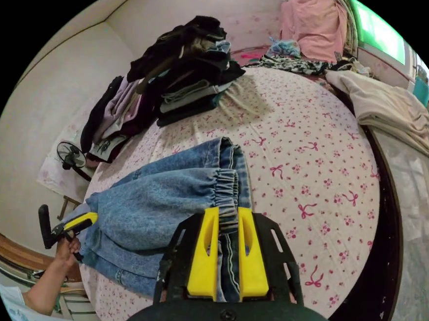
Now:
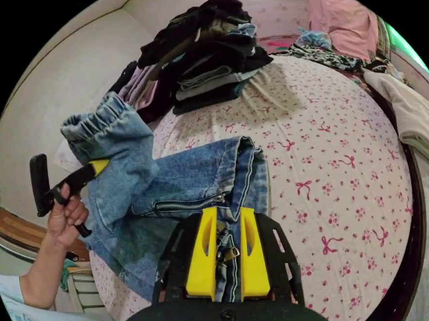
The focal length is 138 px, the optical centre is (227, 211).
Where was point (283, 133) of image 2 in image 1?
[256, 132]
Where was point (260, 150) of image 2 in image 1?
[238, 146]
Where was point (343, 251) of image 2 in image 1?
[319, 214]
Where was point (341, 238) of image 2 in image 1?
[315, 204]
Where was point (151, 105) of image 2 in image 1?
[135, 118]
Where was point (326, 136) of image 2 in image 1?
[292, 130]
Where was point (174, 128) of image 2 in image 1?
[159, 138]
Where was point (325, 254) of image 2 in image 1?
[303, 218]
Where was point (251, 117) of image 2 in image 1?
[228, 122]
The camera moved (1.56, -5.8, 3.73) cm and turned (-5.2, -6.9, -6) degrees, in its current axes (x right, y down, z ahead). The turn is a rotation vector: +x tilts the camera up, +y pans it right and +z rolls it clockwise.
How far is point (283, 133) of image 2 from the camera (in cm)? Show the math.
Match in image 1: (256, 132)
Lens distortion: too large to triangulate
Depth by eye ≈ 27.0 cm
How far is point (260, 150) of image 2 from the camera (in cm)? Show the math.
Match in image 1: (238, 146)
Lens distortion: too large to triangulate
Depth by eye ≈ 25.3 cm
